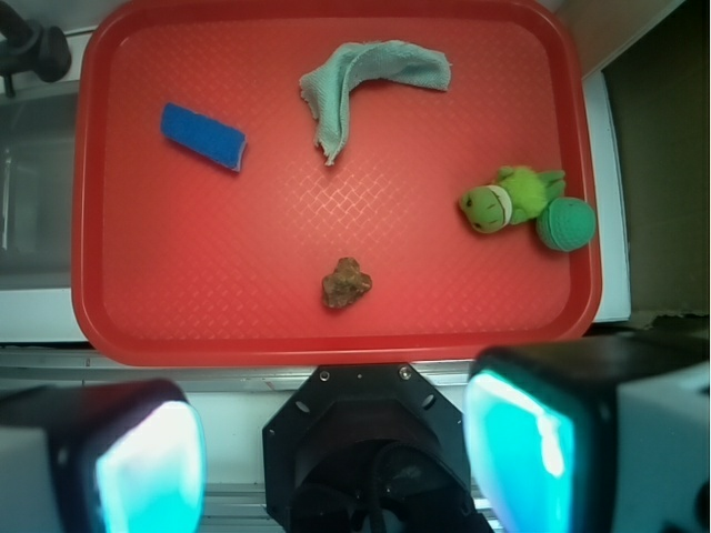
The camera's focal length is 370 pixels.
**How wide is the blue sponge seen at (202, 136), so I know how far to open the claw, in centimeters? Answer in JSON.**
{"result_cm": 2.7}

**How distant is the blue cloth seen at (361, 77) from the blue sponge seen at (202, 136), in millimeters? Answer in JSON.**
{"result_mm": 126}

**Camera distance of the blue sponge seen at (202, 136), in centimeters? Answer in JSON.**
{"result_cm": 26.6}

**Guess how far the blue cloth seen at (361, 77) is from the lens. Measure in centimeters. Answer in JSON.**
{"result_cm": 26.9}

